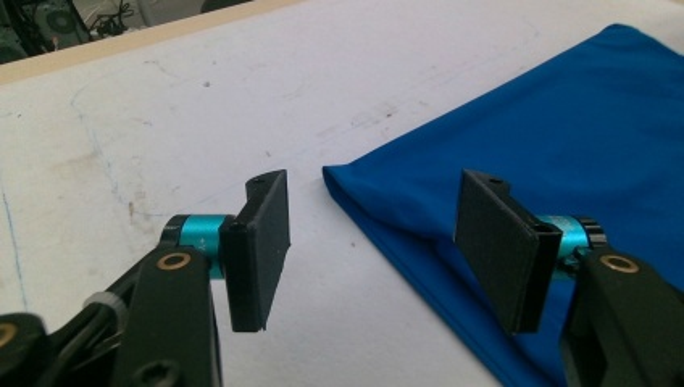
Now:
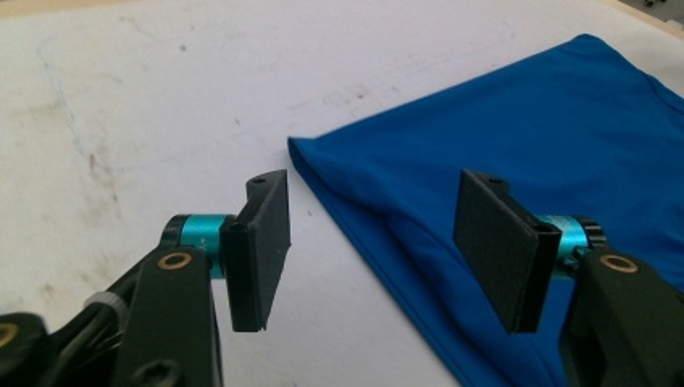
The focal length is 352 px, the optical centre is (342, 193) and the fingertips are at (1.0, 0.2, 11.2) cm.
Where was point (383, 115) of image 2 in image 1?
[415, 132]
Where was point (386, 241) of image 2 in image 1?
[436, 268]
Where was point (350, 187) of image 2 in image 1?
[393, 214]
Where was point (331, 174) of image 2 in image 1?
[370, 202]
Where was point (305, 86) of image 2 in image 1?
[332, 110]
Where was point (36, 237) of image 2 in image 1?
[84, 291]
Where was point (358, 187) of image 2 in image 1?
[401, 213]
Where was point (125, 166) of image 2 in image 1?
[163, 211]
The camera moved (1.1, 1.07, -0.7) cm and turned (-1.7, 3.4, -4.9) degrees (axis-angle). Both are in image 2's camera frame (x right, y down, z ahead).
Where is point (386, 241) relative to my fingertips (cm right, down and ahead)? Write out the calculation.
In image 1: (436, 268)
Lens distortion: small
Without the rotation = (436, 268) rotated by (1.7, -3.4, 4.9) degrees = (407, 263)
Shift in y = 263 − 241 = 22 px
Pixels from centre = 263 − 193 = 70 px
Depth = (focal length × move down − pixels from centre × move ahead) / shift = (352 × 1.07 − 70 × (-0.7)) / 22 = (376.64 − (-49)) / 22 = 425.64 / 22 = 19.3 cm
Right of the camera = (x − centre x) × depth / focal length = (386 − 342) × 19.3 / 352 = 2.4 cm
Down from the camera = (y − centre y) × depth / focal length = (241 − 193) × 19.3 / 352 = 2.6 cm
From the fingertips = (right, down, depth) − fingertips = (2.4, 2.6, 19.3) − (1.0, 0.2, 11.2) = (1.4, 2.4, 8.1) cm
Between the fingers? no
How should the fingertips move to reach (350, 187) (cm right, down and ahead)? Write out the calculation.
In image 1: (393, 214)
Lens distortion: small
Without the rotation = (393, 214) rotated by (1.7, -3.4, 4.9) degrees = (370, 207)
Shift in x = 370 − 350 = 20 px
Pixels from centre = 370 − 342 = 28 px
Depth = (focal length × move right − pixels from centre × move ahead) / shift = (352 × 1.1 − 28 × (-0.7)) / 20 = (387.2 − (-19.6)) / 20 = 406.8 / 20 = 20.3 cm
Right of the camera = (x − centre x) × depth / focal length = (350 − 342) × 20.3 / 352 = 0.5 cm
Down from the camera = (y − centre y) × depth / focal length = (187 − 193) × 20.3 / 352 = -0.3 cm
From the fingertips = (right, down, depth) − fingertips = (0.5, -0.3, 20.3) − (1.0, 0.2, 11.2) = (-0.5, -0.5, 9.1) cm
Between the fingers? no
